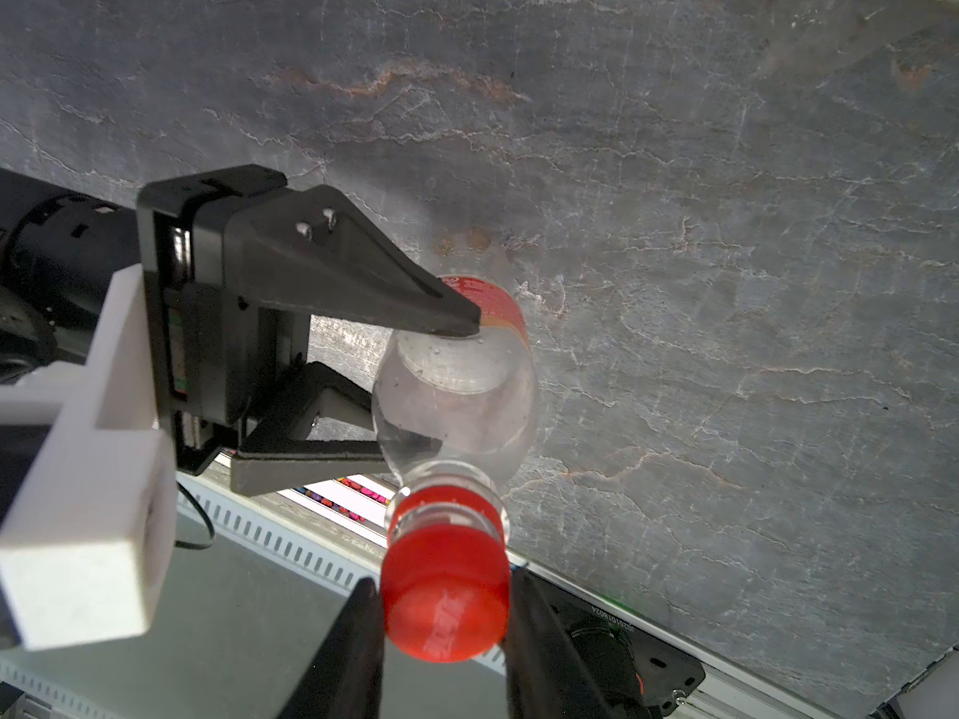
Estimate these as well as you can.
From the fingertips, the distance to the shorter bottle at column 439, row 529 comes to 1.6 cm.
